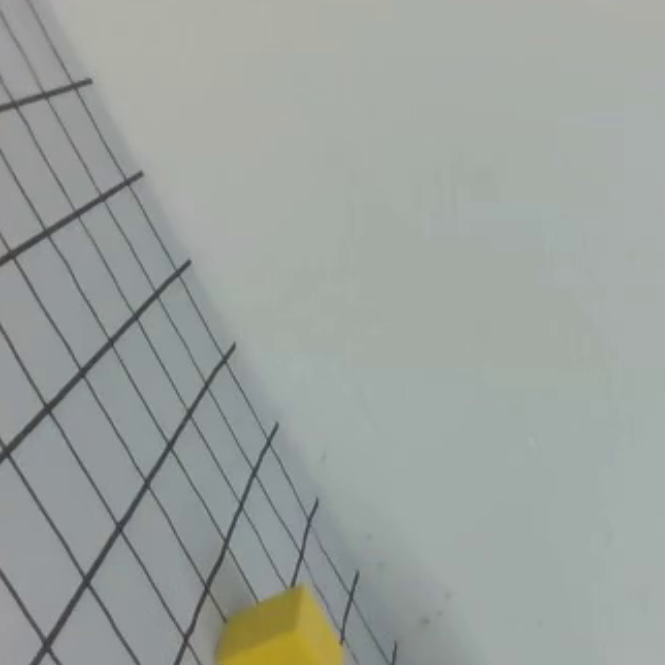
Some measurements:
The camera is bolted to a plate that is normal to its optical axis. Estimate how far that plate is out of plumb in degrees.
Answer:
About 12 degrees
